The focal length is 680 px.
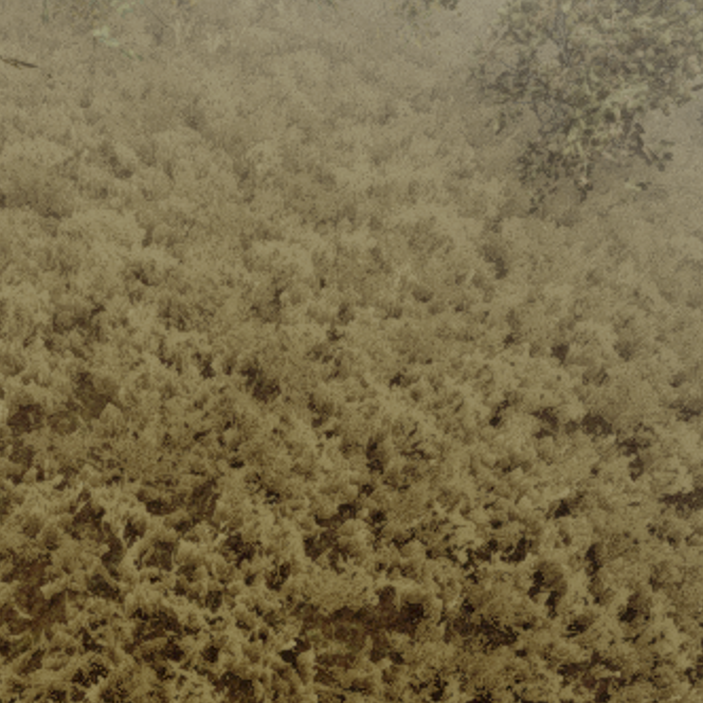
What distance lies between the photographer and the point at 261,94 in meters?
10.4

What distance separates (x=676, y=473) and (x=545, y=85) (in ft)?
18.9

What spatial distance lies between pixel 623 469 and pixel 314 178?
5.29 metres

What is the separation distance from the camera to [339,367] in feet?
25.6

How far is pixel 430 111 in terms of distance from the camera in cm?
1218

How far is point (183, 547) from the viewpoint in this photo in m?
5.56

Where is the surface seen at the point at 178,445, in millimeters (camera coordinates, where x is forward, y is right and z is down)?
(5839, -1549, 848)

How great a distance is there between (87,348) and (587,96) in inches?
299

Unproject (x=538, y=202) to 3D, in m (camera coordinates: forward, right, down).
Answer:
(11.27, 2.86, -2.27)

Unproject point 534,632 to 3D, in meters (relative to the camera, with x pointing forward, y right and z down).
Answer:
(6.28, 1.69, 2.64)

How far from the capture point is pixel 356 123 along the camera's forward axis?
449 inches

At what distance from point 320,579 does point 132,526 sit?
1770 mm

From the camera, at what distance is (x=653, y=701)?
641cm

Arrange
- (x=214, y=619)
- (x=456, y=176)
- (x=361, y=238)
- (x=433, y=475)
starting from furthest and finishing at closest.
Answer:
(x=456, y=176) → (x=361, y=238) → (x=433, y=475) → (x=214, y=619)

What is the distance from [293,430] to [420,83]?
27.4 feet

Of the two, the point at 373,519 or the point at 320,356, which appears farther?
the point at 320,356

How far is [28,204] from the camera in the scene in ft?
26.2

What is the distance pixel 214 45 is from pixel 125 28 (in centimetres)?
134

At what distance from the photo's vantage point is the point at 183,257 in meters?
7.98

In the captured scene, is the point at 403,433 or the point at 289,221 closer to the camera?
the point at 403,433

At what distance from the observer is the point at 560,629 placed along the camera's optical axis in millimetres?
6118

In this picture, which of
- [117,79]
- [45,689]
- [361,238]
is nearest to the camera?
[45,689]

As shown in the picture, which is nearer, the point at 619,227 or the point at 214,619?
the point at 214,619
